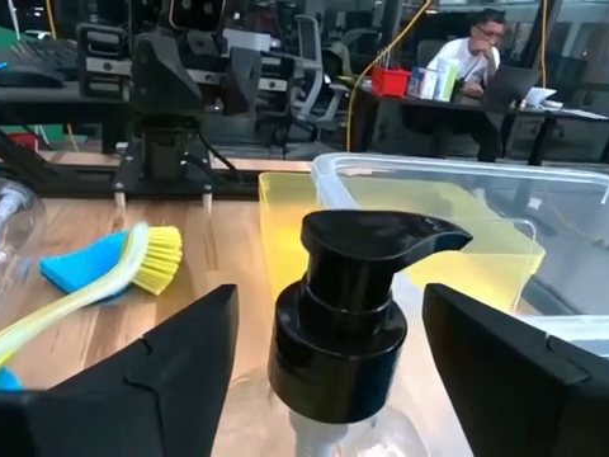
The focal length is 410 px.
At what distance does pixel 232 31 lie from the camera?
1.189ft

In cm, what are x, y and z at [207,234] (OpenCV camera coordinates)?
(-11.2, 0.6, 47.3)

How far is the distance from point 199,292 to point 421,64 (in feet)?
10.434

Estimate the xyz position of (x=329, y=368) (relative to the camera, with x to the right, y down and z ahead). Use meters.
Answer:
(0.005, 0.029, 0.085)

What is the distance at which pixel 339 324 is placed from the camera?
0.086 m

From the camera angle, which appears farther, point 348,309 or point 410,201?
point 410,201

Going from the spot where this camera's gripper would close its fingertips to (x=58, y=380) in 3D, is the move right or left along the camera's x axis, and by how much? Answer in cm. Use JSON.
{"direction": "left", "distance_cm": 17.0}

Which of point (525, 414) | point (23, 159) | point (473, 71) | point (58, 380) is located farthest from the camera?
point (473, 71)

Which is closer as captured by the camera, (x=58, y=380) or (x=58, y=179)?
(x=58, y=380)

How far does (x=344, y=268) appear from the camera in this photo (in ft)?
0.267

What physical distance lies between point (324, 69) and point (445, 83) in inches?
42.82

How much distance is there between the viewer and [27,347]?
287 millimetres

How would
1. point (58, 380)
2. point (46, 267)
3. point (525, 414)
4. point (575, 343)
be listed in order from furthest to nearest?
point (46, 267) > point (58, 380) > point (575, 343) > point (525, 414)

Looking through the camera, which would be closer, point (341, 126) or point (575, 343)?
point (575, 343)

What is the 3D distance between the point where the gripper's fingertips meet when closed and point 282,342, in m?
0.024

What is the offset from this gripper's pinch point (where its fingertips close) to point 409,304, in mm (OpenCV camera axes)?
(29, 9, 40)

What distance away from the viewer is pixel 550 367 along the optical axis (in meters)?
0.063

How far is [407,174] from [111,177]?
1.348 ft

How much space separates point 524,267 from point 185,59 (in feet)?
1.115

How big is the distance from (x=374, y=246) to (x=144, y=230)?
321 millimetres

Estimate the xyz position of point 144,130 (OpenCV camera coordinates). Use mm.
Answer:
(-197, -121, 502)

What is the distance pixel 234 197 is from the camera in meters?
0.565

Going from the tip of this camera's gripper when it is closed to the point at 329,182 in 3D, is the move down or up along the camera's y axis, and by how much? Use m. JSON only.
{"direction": "up", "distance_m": 0.046}

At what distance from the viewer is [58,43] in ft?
3.630

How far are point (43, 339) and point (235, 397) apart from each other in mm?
149

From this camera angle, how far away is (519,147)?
13.294ft

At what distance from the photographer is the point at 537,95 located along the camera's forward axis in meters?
2.507
